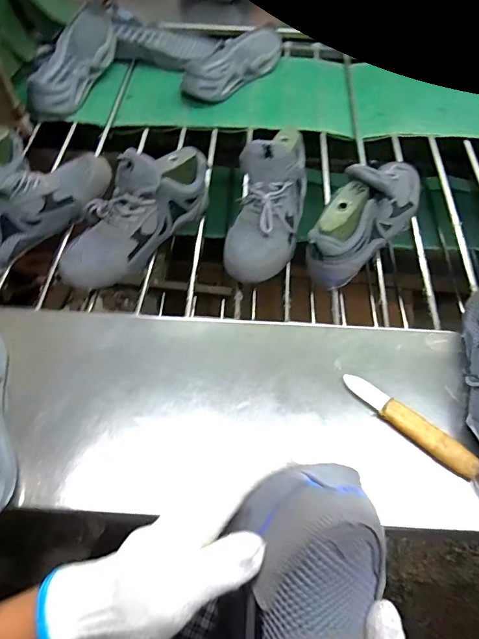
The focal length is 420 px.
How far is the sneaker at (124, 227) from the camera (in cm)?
60.1
